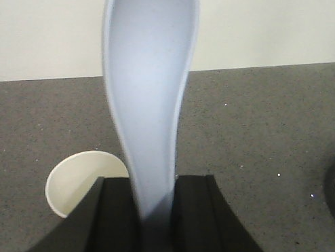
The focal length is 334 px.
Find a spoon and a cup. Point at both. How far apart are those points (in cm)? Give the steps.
Spoon: at (150, 68), depth ≈ 11.0 cm
Cup: at (84, 180), depth ≈ 41.9 cm
Offset across the image ≈ 12.8 cm
Depth offset = 41.9 - 11.0 = 30.9 cm
Distance = √(offset across the image² + depth offset²) = √(12.8² + 30.9²) = 33.4 cm
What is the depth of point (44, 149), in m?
0.569
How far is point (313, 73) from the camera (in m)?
0.749
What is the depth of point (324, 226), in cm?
47.1
